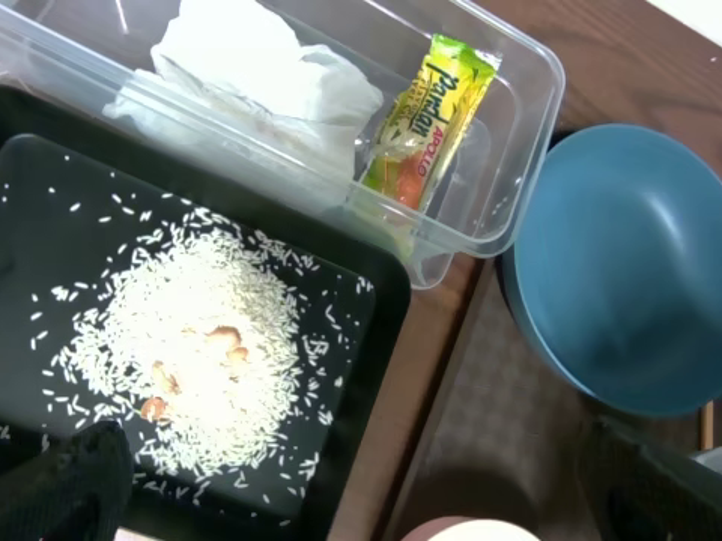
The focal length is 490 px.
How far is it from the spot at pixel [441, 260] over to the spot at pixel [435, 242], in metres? 0.095 metres.
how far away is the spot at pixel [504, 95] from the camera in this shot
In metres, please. 0.304 metres.
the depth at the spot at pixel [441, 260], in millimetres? 340 millimetres.
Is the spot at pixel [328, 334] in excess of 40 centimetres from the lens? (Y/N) N.
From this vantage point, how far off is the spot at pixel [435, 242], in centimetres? 24.7 centimetres.
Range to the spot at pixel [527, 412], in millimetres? 345 millimetres.
